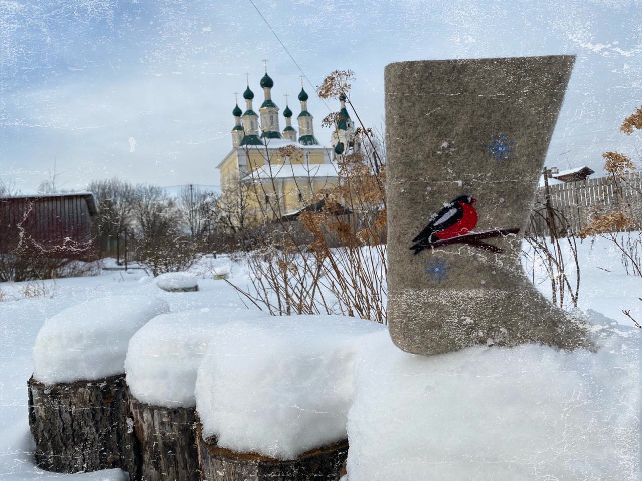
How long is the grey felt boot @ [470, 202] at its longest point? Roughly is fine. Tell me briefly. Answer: around 333 mm
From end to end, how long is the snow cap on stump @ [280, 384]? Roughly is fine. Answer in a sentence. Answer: I make the snow cap on stump @ [280, 384] about 268 mm.
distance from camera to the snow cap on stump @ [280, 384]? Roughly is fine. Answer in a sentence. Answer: I'd say 868 mm.
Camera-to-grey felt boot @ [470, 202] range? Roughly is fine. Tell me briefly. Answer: Somewhere near 788 mm.
